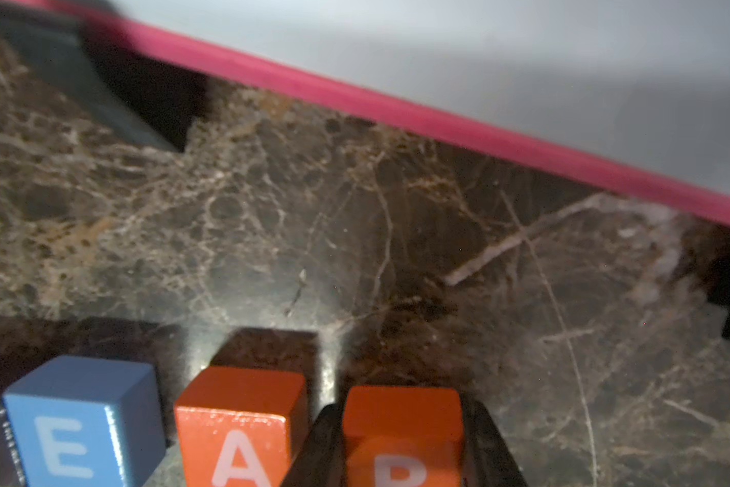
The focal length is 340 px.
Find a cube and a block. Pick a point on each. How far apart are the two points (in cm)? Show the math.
Cube: at (403, 425), depth ≈ 8.2 cm
Block: at (83, 408), depth ≈ 8.7 cm
Offset across the image ≈ 8.1 cm
Depth offset = 8.7 - 8.2 = 0.5 cm
Straight-line distance = sqrt(offset across the image^2 + depth offset^2) = sqrt(8.1^2 + 0.5^2) = 8.1 cm
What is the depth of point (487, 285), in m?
0.09
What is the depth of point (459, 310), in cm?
9.1
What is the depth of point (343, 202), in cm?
8.5
